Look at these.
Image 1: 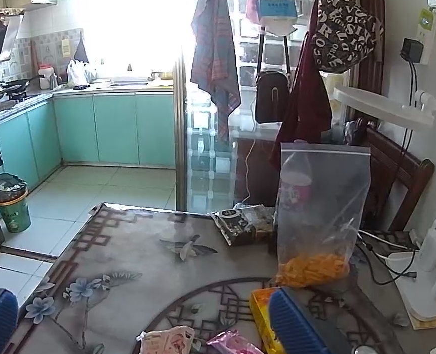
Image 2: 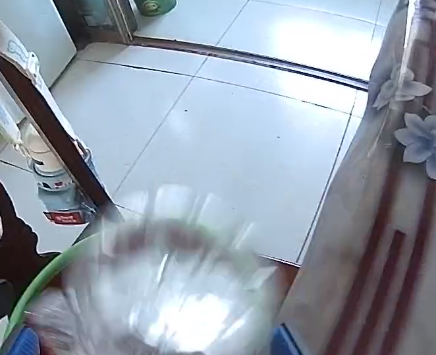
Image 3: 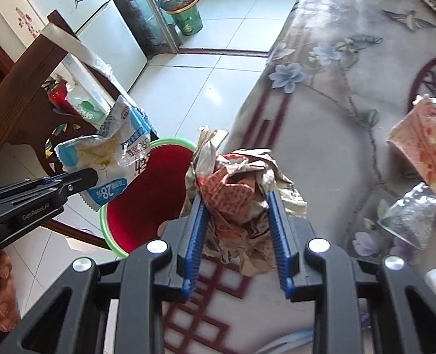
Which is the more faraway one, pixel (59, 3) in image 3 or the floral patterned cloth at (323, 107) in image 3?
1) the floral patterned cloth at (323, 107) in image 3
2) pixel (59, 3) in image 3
2
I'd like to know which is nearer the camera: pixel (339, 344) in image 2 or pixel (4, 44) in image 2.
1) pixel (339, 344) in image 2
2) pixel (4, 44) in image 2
1
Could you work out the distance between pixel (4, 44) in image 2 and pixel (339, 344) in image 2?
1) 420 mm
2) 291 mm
1
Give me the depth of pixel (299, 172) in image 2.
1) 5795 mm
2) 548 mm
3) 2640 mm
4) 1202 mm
4
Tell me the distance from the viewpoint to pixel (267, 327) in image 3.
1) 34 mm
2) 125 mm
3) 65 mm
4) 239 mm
4
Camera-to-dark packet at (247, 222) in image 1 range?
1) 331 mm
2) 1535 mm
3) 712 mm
3
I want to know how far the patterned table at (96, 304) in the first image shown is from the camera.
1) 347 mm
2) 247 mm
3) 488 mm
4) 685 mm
3
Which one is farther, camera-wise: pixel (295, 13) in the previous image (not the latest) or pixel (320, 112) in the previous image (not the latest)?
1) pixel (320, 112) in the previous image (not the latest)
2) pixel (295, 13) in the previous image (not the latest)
2
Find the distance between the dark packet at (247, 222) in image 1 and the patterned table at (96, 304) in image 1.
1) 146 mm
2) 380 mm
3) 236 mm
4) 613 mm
2
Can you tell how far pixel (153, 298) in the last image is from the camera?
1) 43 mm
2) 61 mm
2
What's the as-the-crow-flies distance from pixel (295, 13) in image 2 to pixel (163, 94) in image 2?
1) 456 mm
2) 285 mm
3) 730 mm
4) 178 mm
3
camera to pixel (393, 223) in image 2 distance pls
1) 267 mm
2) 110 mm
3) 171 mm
1
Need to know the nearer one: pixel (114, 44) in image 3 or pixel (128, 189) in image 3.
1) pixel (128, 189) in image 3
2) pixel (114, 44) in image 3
1
